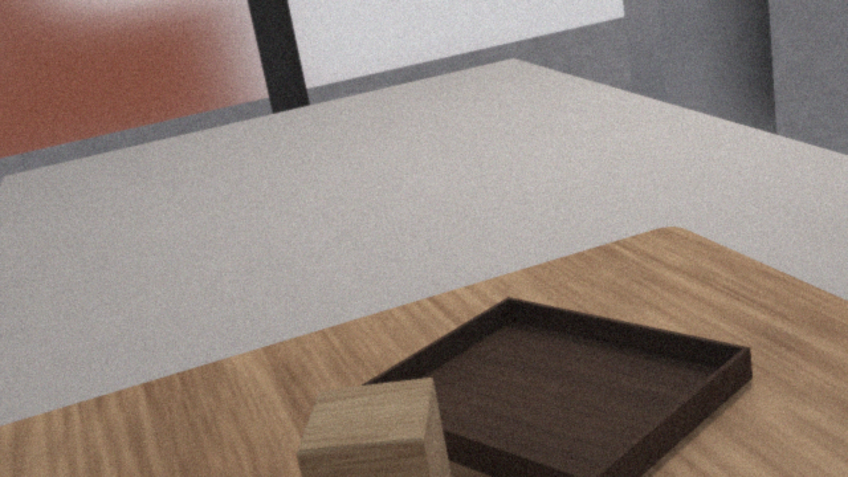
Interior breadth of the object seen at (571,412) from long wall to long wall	11 centimeters
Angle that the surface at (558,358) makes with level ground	0°
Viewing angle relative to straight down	71°
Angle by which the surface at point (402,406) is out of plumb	90°
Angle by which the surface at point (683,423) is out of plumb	0°
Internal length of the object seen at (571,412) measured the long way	13 centimeters
